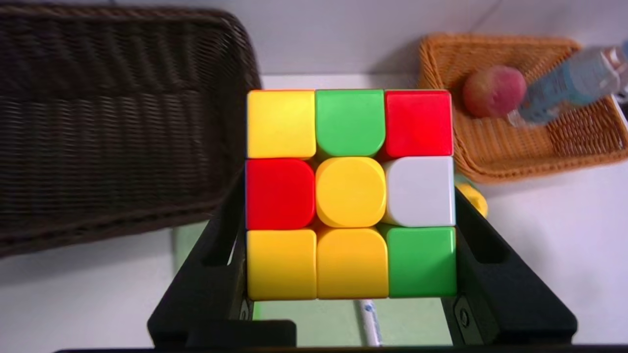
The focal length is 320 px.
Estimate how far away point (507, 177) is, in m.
0.35
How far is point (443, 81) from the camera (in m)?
0.44
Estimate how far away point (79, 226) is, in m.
0.22
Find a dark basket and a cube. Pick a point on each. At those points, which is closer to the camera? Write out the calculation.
Dark basket: at (113, 123), depth ≈ 33.9 cm
Cube: at (351, 193), depth ≈ 8.1 cm
Depths: 8.1 < 33.9
Answer: cube
